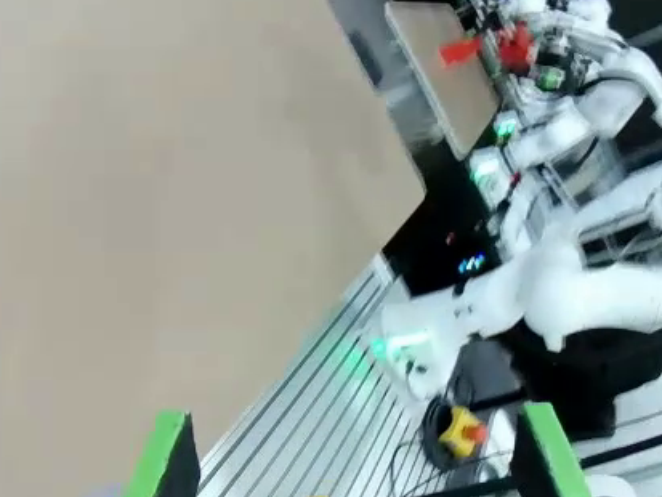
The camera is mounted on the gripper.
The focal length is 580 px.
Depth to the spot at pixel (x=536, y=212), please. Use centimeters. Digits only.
273.0
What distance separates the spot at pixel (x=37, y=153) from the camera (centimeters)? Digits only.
45.9
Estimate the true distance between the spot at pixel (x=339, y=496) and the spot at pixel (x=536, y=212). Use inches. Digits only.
86.8
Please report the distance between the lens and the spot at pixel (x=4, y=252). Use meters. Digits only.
0.403
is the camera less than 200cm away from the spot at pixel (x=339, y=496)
Yes
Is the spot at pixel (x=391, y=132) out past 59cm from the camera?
Yes
